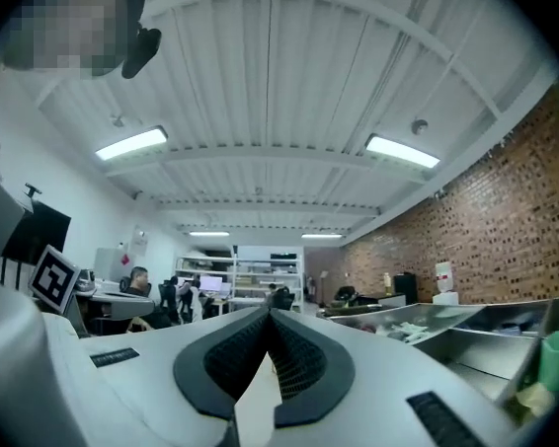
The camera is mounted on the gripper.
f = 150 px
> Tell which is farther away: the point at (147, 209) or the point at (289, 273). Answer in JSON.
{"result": "point at (289, 273)"}
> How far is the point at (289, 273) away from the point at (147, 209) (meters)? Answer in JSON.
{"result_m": 5.20}
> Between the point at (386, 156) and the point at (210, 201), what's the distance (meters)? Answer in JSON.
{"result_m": 4.28}
